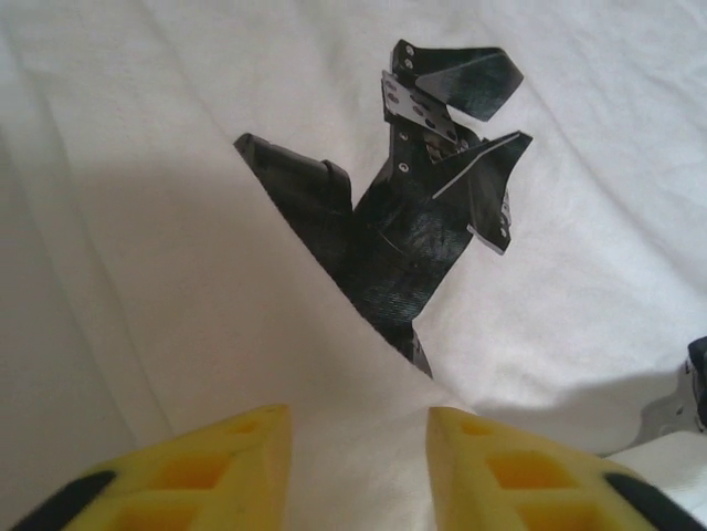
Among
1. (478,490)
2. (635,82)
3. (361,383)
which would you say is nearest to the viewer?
(478,490)

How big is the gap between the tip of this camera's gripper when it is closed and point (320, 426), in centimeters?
2.5

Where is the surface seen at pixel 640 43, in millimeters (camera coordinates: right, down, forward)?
(136, -106, 204)

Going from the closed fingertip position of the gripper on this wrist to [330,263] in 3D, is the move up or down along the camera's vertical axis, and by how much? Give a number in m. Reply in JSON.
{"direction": "up", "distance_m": 0.035}

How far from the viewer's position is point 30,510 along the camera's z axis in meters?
0.096

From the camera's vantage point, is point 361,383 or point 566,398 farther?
point 566,398

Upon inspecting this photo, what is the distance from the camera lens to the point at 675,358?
183 mm

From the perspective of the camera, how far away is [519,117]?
0.554ft

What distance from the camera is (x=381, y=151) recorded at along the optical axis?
14.3 centimetres

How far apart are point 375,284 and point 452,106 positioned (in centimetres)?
7.3

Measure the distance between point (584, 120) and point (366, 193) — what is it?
0.362 ft

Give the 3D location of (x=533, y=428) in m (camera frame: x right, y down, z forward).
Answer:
(0.063, 0.055, 0.150)

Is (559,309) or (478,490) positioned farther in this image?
(559,309)

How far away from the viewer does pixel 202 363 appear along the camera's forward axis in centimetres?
11.3

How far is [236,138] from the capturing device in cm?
12.6

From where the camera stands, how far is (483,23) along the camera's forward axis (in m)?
0.168

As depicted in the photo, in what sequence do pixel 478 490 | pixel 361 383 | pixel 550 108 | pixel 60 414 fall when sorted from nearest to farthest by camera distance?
1. pixel 478 490
2. pixel 60 414
3. pixel 361 383
4. pixel 550 108

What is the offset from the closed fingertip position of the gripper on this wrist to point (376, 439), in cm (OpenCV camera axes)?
(0.5, 1.3, 2.6)

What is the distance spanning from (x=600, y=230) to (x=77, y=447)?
19.0cm

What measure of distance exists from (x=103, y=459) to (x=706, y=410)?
0.222 metres

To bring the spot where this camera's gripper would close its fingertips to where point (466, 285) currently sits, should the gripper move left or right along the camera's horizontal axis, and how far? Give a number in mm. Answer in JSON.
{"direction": "right", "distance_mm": 38}

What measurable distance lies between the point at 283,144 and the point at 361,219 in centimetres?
3.3

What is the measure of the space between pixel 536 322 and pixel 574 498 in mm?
106

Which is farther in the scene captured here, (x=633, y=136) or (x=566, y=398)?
(x=633, y=136)

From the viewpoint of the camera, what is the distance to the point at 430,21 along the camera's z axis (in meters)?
0.159

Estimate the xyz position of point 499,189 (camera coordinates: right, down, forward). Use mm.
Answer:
(54, -29, 159)

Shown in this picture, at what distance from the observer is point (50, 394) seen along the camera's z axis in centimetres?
10.0
